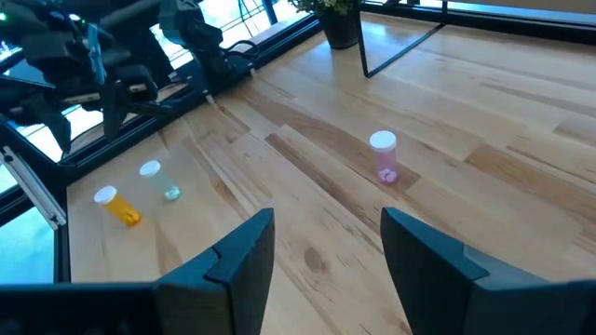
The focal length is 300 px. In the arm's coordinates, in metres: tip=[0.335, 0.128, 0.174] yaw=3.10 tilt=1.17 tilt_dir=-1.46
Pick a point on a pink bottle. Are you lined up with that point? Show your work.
Pink bottle: pixel (384, 140)
Going straight down, the gripper lands: below the picture
Gap right in the picture ≈ 0.032 m
Gap up in the picture ≈ 0.177 m
Picture right, in the arm's axes = (cos(yaw), sin(yaw)) = (cos(3.10), sin(3.10)) = (-0.999, 0.042)
Picture up, in the arm's axes = (-sin(yaw), cos(yaw)) = (-0.042, -0.999)
Move = gap right × picture right + gap up × picture up = 0.032 × (-0.999, 0.042) + 0.177 × (-0.042, -0.999) = (-0.039, -0.175) m
Target = tip + move = (0.335, 0.128) + (-0.039, -0.175) = (0.296, -0.047) m
Length of the move = √((-0.039)² + (-0.175)²) = 0.179 m
Lined up (within 0.02 m)? 0.179 ≥ 0.02, so no
